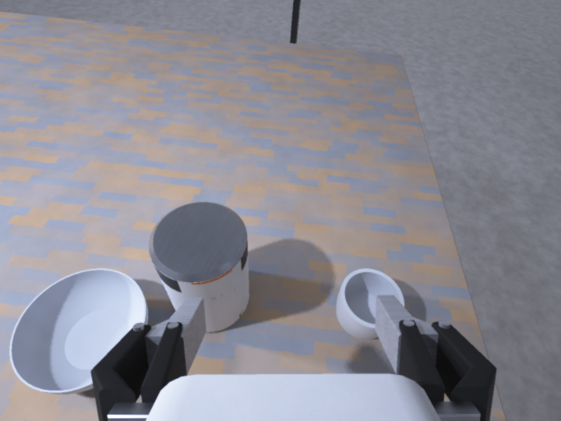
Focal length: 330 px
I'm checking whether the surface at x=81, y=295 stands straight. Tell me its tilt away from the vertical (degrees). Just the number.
42
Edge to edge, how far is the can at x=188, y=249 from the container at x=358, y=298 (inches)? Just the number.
3.4
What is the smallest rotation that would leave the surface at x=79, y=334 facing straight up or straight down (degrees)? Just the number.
0
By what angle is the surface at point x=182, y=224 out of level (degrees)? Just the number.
0
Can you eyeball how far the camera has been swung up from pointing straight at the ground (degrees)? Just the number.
39
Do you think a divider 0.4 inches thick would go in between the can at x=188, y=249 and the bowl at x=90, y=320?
yes
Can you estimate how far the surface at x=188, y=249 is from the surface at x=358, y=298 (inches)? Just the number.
7.4
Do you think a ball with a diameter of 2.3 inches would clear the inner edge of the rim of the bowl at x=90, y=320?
yes
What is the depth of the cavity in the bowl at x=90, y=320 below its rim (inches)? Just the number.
1.4
